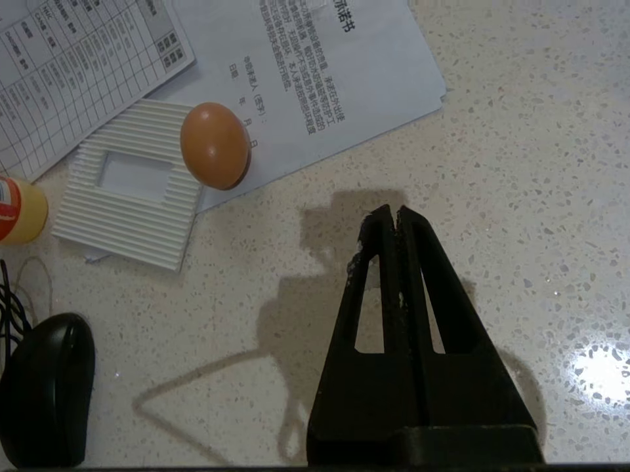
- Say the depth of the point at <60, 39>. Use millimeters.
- The point at <60, 39> sits 402 mm from the camera.
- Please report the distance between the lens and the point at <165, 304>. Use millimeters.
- The distance from the camera to the point at <165, 304> is 336 mm.
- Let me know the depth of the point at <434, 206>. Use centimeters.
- Measured from the camera, the point at <434, 206> is 26.7 cm away.
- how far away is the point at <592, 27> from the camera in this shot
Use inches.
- The point at <592, 27> sits 9.7 in from the camera.
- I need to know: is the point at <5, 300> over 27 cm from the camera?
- yes
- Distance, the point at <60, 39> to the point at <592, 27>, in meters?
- The estimated distance from the point at <592, 27> to the point at <60, 39> is 0.428 m.
